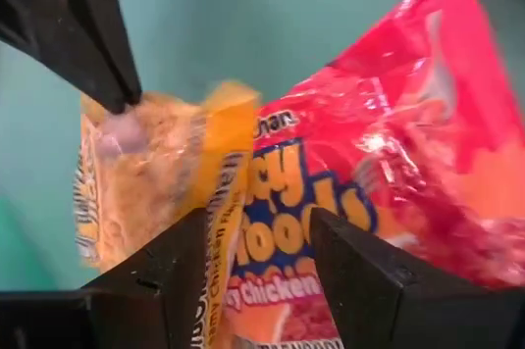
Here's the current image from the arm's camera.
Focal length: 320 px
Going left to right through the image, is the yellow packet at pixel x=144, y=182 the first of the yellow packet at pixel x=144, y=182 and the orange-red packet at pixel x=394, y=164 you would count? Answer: yes
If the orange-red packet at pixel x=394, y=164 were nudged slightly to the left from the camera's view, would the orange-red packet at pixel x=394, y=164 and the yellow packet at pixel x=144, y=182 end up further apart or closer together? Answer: closer together
